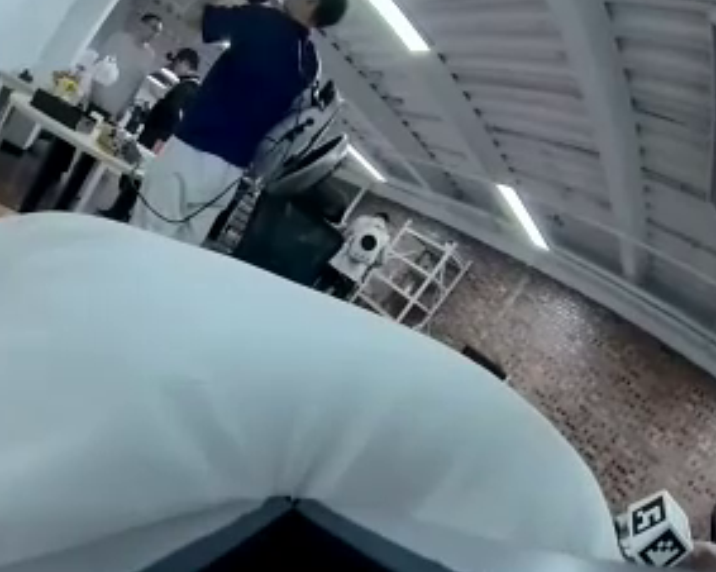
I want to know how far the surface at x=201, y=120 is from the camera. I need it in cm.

128.1 cm

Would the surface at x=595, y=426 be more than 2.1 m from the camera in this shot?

yes

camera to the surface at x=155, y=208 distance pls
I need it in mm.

1331 mm

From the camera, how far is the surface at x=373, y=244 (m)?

4.339 m

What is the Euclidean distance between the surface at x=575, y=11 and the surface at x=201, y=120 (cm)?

197.0 cm

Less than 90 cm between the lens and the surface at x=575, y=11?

no

